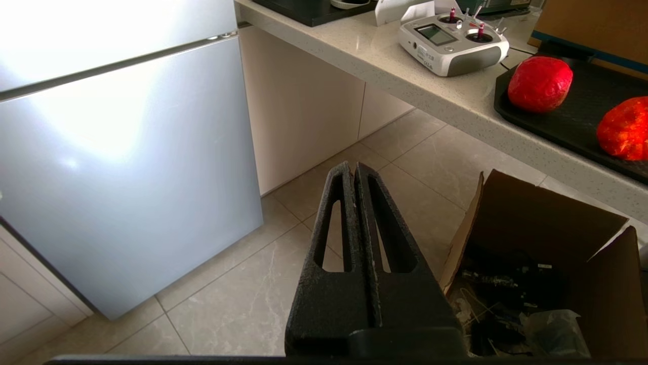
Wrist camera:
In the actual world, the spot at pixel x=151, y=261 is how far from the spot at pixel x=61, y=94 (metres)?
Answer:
0.575 metres
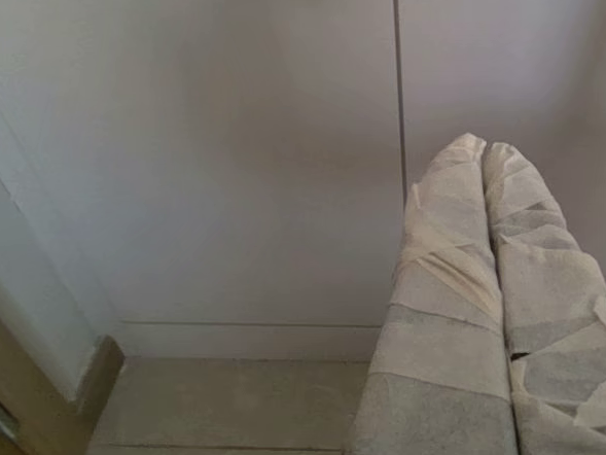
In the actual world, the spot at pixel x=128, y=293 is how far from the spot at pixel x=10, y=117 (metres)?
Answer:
0.335 metres
